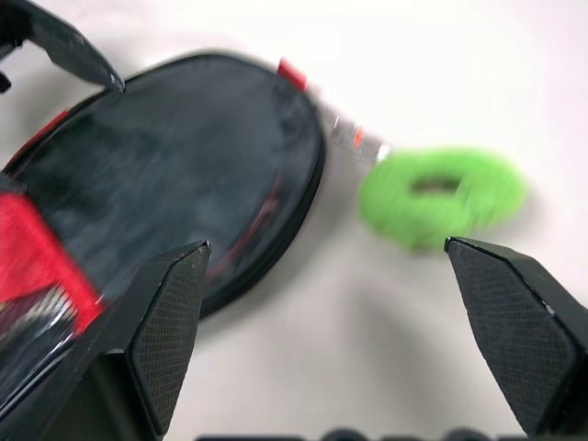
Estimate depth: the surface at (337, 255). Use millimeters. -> I'd say 165 mm.
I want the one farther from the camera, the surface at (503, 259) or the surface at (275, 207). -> the surface at (275, 207)
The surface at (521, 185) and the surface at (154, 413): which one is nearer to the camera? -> Pretty sure it's the surface at (154, 413).
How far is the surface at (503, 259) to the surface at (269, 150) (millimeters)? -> 128 mm
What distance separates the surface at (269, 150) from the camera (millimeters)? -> About 185 mm.
